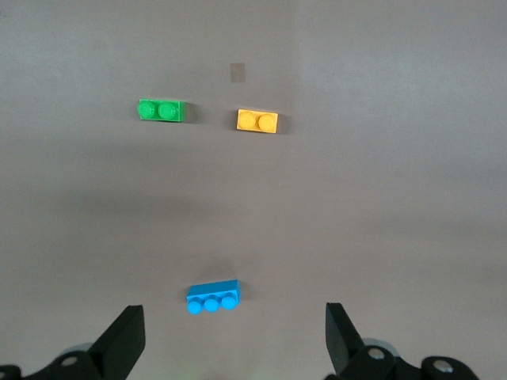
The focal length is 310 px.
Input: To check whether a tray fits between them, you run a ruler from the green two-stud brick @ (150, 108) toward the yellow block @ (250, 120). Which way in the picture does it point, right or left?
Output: right
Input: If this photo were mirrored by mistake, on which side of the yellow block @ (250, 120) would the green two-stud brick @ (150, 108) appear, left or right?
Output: right
